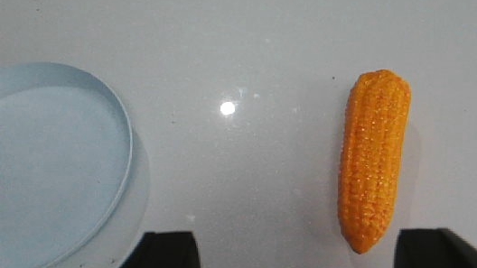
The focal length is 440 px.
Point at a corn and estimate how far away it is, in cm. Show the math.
Location: (378, 104)
Endpoints: (356, 250), (383, 70)
Apparent size = sqrt((383 - 356)^2 + (250 - 70)^2) = 182 px
Physical size: about 13.3 cm
Depth = focal length * physical size / apparent size = 440 * 13.3 / 182 = 32.2 cm
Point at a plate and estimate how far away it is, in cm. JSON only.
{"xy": [65, 124], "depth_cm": 37.8}
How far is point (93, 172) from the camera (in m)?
0.356
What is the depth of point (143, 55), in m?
0.406
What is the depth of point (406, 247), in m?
0.104
